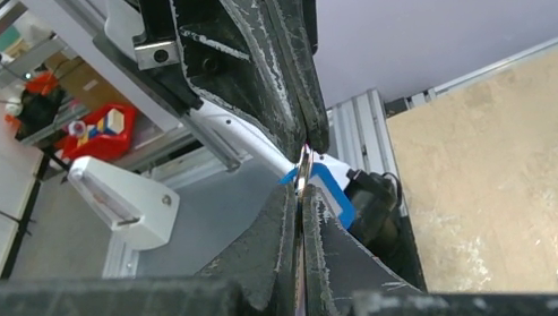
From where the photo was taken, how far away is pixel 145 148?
1170mm

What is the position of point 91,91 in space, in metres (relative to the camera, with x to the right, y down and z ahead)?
(-0.473, -0.169, 1.256)

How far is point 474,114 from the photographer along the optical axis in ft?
2.372

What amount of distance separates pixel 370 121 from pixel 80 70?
0.749 m

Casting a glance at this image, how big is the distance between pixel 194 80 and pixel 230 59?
0.022 m

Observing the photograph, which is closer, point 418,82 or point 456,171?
point 456,171

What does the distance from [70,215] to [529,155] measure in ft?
8.357

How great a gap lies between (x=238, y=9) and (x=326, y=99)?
749mm

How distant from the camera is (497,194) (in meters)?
0.633

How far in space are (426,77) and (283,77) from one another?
741mm

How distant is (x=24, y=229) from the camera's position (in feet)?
9.354

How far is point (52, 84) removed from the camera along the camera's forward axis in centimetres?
157.1

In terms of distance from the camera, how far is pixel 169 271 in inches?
34.23

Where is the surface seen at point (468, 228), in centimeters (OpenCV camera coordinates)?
(24.6, 9.1, 63.0)

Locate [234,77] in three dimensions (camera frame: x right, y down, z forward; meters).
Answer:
(-0.017, -0.031, 0.190)

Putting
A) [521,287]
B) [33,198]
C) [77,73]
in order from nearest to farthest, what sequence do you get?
[521,287], [77,73], [33,198]

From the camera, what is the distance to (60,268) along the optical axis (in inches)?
97.35

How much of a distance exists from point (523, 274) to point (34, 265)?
8.543ft

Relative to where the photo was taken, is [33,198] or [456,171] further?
[33,198]

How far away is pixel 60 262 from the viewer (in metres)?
2.508

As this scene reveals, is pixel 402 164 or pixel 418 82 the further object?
pixel 418 82

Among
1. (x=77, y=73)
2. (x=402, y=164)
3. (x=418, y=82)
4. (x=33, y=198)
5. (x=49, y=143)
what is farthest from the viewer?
(x=33, y=198)

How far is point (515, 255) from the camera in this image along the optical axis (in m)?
0.578
